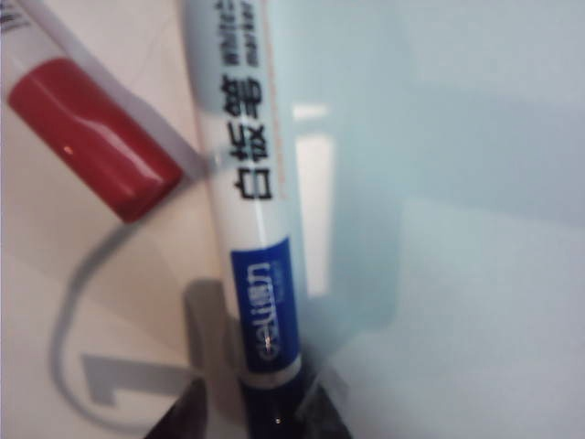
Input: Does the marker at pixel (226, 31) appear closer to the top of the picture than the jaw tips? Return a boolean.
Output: true
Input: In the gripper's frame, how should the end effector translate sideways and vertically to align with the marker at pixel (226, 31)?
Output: 0.4 centimetres to the left, then 7.2 centimetres up
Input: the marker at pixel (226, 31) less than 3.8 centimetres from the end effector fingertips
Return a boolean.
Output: false
